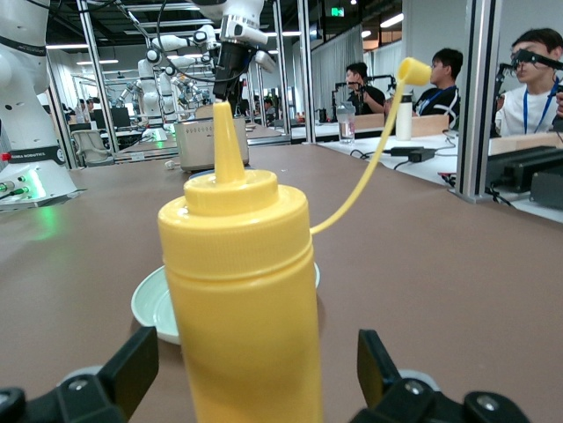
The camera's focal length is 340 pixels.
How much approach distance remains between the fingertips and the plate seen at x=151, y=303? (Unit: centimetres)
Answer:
Around 19.1 centimetres forward.
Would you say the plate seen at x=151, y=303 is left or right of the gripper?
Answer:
I'd say left.
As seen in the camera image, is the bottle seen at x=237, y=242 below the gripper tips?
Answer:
No.
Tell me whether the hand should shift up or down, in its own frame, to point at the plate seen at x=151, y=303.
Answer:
It's down.
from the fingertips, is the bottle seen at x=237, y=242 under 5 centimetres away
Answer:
no
